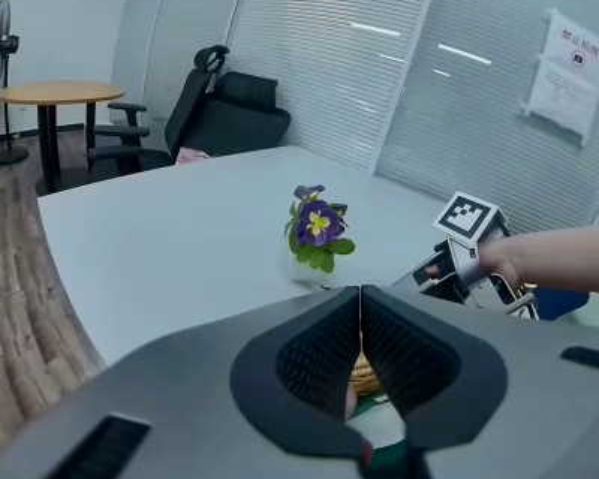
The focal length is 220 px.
1. Of the spot at <163, 57> and the spot at <267, 2>, which one is farther from the camera?
the spot at <163, 57>
2. Depth of the spot at <384, 165> from the viewer?
around 36.0 inches
3. Give me the depth of the spot at <210, 318>.
around 12.3 inches
4. How far off is the spot at <494, 6> from whoever took this picture?
around 14.0 inches
5. If you measured straight from the spot at <494, 6> to the spot at <163, 57> with a ruler, what would you get?
around 88.6 inches
6. Could you check if the spot at <315, 14> is closer to the camera than 70 inches? (yes/no)
yes
7. What's the camera depth reading for the spot at <396, 337>?
around 3.4 inches
8. What is the distance between the spot at <315, 14> and the spot at <384, 165>, measured point to point?
around 32.5 inches
